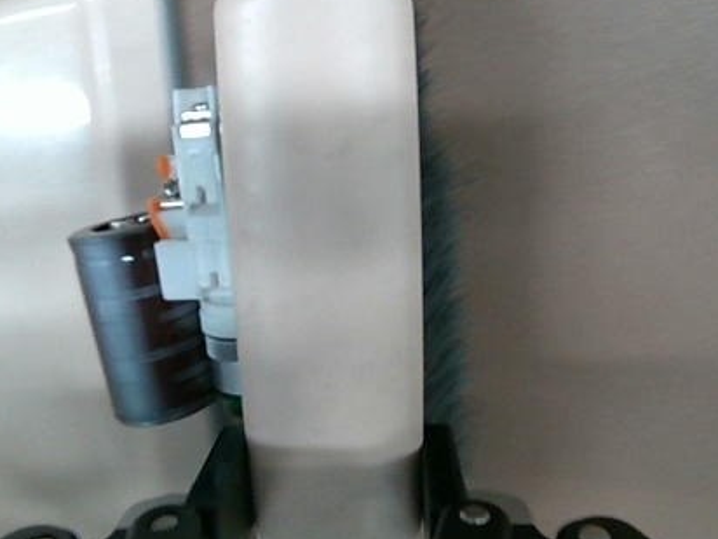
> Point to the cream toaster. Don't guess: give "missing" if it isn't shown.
missing
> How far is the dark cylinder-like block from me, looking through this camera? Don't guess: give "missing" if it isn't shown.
15.4 cm
